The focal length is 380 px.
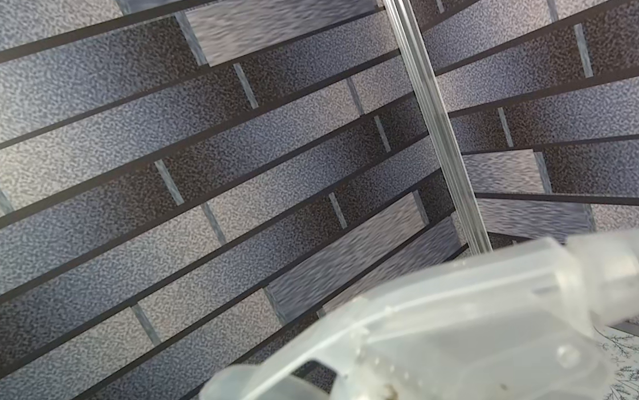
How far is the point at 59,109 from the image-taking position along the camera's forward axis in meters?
0.58

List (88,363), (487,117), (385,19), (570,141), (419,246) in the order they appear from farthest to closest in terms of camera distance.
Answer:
1. (419,246)
2. (385,19)
3. (487,117)
4. (88,363)
5. (570,141)

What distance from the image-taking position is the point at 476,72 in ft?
2.17

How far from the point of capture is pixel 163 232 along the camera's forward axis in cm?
63.1

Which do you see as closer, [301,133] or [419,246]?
[301,133]

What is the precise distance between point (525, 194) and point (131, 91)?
2.238 ft

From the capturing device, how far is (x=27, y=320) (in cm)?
58.2

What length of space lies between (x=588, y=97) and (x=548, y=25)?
0.11 meters

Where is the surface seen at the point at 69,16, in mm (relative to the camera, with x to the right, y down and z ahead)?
(-334, -233, 577)

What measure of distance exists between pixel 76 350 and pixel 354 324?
65.5 centimetres

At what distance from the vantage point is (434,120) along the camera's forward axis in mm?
785

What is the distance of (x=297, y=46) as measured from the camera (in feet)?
2.27

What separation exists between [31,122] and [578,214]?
829mm

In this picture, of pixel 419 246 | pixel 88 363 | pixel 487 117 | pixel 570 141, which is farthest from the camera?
pixel 419 246

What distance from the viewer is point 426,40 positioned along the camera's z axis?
73.8 centimetres

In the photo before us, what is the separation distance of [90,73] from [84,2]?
0.293 feet

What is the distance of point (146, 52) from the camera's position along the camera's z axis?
0.61m

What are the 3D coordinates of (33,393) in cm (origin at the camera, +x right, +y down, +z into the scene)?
(-38.7, 24.9, 58.9)

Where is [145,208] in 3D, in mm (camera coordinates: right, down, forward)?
(-255, 12, 621)

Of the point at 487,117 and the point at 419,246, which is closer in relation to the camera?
the point at 487,117

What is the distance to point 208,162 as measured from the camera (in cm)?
64.8

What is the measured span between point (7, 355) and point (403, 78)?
0.75m

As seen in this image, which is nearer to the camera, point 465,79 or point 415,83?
point 465,79
